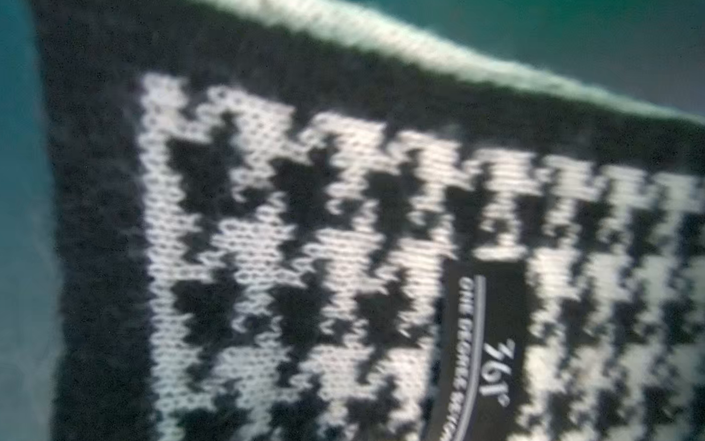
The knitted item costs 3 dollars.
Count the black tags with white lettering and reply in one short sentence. There is one black tag with white lettering.
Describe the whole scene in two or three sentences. A knitted black and white item with a houndstooth pattern and a dark border fills most of the view. A black tag with white lettering sits on it, turned sideways. The background is a blurry blue-green, and the picture is slightly soft.
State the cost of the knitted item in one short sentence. The knitted item costs 3 dollars.
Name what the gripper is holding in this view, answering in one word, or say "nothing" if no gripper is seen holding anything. Nothing
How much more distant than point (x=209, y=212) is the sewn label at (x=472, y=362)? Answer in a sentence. My estimate is 21 millimetres.
